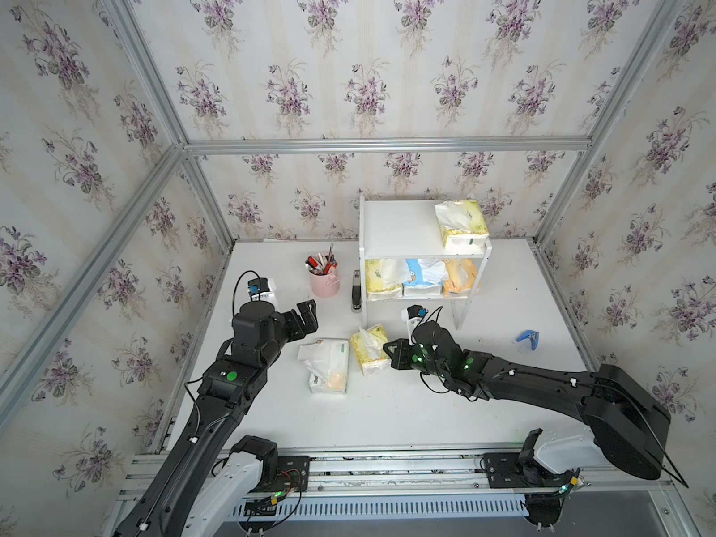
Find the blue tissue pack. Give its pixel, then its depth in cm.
(417, 286), 83.7 cm
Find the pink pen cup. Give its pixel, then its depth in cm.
(324, 286), 100.9 cm
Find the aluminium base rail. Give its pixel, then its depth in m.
(357, 484), 0.734 m
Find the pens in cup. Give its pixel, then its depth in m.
(320, 265), 1.023 m
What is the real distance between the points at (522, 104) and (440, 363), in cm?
75.4
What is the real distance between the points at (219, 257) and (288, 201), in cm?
34.8
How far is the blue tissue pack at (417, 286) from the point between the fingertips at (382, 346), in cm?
17.6
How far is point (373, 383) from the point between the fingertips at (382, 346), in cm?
12.6
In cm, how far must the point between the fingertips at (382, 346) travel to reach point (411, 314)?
12.8
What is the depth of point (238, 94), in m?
0.870
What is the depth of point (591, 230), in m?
1.008
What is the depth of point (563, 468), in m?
0.600
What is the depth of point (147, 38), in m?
0.767
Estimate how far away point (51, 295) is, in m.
0.583
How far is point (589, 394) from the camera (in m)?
0.457
